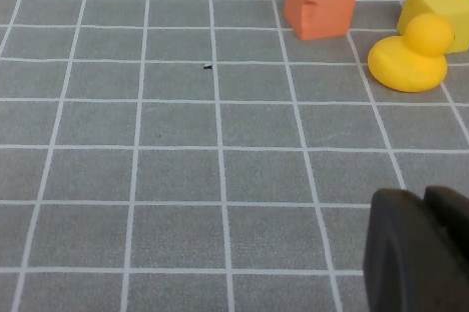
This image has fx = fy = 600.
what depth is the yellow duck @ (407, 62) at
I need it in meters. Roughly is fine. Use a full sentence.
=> From where the picture was taken, the yellow duck @ (407, 62) is about 0.38 m away.
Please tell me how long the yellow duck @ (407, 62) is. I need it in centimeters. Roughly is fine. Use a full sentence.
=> Physically, the yellow duck @ (407, 62) is about 5 cm in length.
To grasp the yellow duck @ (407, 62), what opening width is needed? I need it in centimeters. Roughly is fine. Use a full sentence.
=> The estimated width of the yellow duck @ (407, 62) is 4 cm.
